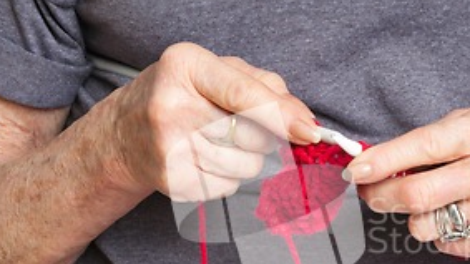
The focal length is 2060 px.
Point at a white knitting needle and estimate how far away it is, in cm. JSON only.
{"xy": [326, 132], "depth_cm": 131.2}
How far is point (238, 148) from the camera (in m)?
1.329
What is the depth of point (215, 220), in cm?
148.1
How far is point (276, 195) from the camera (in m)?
1.362
